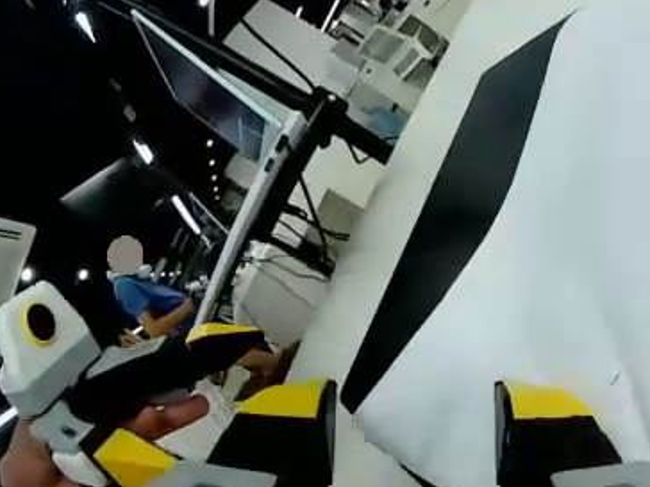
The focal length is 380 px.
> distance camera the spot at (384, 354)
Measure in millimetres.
Around 234 millimetres.
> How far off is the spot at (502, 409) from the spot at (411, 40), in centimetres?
Around 309.5 centimetres.
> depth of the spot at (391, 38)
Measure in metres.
Around 2.741 metres.
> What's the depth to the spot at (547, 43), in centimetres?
Around 21.9 centimetres.
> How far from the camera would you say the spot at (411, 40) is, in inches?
Around 103.6 inches.
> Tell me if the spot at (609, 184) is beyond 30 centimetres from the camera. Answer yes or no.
No.
